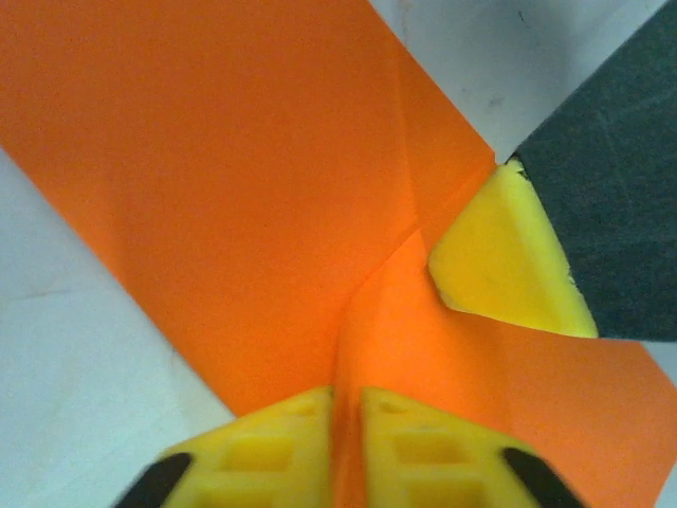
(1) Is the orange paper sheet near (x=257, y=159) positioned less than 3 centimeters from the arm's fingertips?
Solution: No.
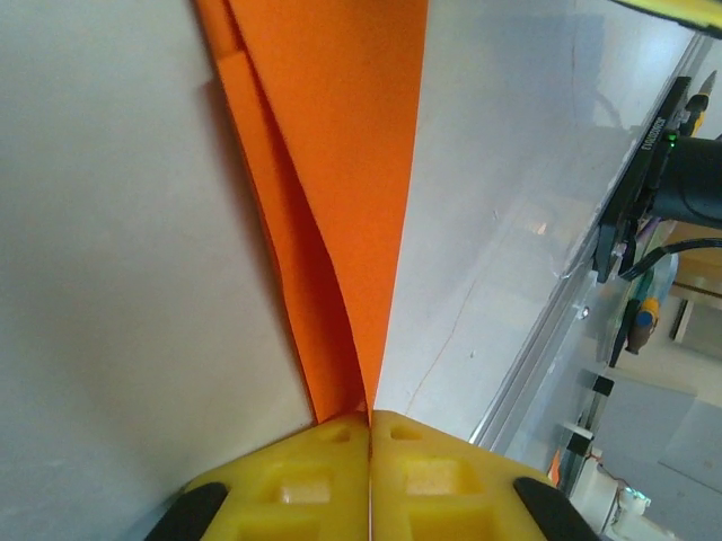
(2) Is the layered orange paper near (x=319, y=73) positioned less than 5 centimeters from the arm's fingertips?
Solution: No.
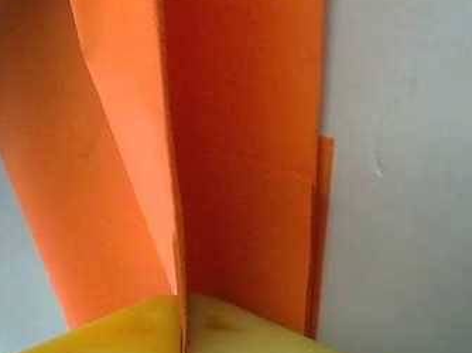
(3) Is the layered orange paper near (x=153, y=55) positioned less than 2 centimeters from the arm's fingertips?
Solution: No.
